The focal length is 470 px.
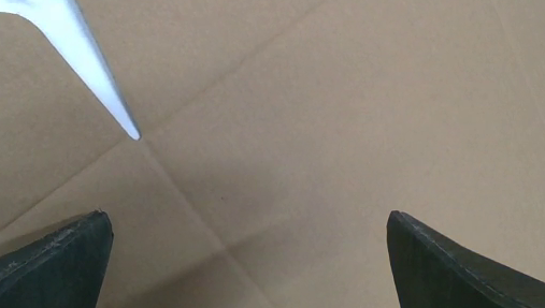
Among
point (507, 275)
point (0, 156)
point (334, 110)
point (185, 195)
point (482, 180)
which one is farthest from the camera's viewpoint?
point (482, 180)

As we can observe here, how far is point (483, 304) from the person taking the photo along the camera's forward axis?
8.4 cm

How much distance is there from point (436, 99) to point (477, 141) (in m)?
0.035

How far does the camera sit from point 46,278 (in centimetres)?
10.4

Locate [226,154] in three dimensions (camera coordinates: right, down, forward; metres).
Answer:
(-0.017, 0.000, 0.172)

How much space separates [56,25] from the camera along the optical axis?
14.5 cm

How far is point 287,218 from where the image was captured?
18.5 centimetres

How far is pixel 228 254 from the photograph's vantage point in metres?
0.174

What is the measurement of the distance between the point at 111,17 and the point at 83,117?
0.112 ft

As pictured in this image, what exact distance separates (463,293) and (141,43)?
124 mm

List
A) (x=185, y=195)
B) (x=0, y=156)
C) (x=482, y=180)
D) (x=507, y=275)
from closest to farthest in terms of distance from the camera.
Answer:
(x=507, y=275)
(x=0, y=156)
(x=185, y=195)
(x=482, y=180)

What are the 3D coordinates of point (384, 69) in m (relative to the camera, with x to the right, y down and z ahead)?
(0.049, -0.037, 0.204)

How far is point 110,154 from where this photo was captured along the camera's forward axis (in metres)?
0.153

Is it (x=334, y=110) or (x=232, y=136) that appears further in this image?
(x=334, y=110)

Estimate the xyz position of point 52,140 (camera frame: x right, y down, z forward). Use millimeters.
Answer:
(-69, -4, 145)

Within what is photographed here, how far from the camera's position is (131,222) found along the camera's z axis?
15.7 centimetres

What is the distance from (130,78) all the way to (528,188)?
0.707 ft

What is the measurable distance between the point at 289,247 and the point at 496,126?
131 mm

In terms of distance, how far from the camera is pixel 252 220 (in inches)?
7.00

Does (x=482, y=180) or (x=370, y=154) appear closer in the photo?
(x=370, y=154)

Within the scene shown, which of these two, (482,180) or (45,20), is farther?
(482,180)

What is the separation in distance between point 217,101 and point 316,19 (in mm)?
54

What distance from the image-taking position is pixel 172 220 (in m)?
0.164
